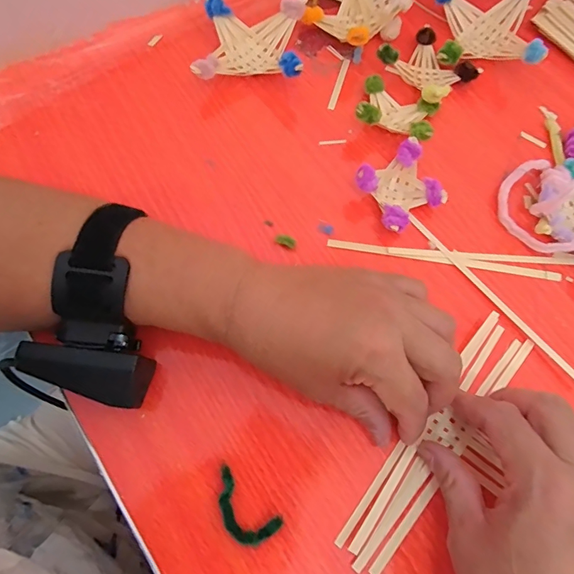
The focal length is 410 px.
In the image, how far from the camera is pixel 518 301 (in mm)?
287

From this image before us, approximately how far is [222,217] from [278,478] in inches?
6.99

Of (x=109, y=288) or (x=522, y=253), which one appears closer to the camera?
(x=109, y=288)

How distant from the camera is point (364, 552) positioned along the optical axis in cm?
23.6

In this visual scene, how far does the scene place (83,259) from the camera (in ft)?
0.691

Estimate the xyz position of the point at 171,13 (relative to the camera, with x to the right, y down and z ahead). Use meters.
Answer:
(-0.101, -0.240, 0.348)

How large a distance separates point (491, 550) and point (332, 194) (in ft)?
0.765

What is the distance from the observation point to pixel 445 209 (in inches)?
12.17

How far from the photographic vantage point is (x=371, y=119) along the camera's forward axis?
302 millimetres

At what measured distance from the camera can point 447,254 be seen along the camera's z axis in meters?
0.295

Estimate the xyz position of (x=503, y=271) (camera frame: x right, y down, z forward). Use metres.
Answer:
(0.156, -0.011, 0.294)

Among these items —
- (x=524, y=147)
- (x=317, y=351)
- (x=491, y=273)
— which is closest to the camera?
(x=317, y=351)

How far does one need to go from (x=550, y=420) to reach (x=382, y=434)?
0.282ft

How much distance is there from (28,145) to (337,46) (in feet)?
0.883

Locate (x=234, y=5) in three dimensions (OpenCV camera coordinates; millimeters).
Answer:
(-48, -261, 367)

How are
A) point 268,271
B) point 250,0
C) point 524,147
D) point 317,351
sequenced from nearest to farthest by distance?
1. point 317,351
2. point 268,271
3. point 524,147
4. point 250,0

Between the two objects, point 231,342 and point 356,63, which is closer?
point 231,342

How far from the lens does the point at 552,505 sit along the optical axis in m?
0.177

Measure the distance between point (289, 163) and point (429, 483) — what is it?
0.792 feet

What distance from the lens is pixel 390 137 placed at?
332mm

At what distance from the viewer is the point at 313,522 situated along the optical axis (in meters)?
0.240

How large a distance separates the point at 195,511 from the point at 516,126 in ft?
1.221
